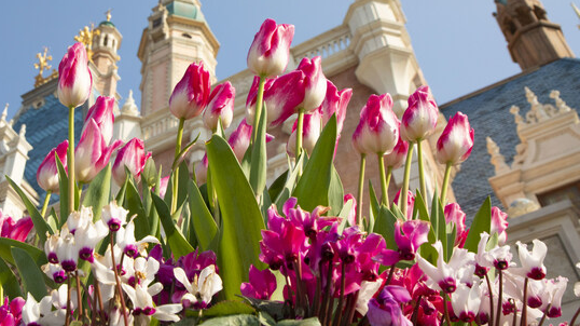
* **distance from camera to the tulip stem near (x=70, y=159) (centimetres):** 100
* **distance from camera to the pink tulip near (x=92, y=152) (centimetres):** 106
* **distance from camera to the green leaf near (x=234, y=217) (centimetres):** 89
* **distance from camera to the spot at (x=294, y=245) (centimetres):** 83
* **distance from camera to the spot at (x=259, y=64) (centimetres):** 109
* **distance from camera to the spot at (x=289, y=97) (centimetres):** 110
